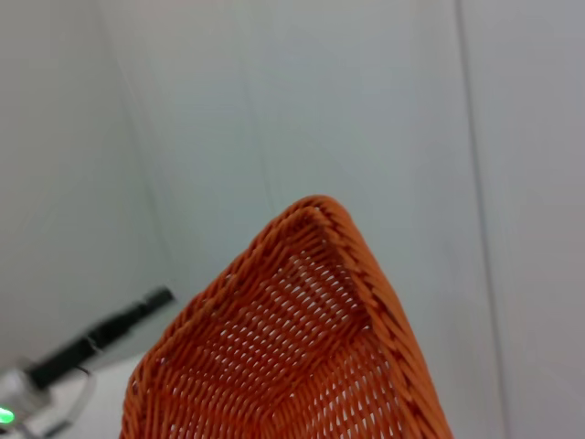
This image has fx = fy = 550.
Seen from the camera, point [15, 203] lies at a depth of 88.2 centimeters.
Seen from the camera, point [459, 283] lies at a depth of 44.4 centimeters.
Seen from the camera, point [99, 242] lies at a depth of 97.9 centimeters.
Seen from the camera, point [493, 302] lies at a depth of 41.8 centimeters.
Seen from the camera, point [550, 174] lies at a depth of 34.8 centimeters.
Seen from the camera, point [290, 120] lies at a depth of 58.0 centimeters.
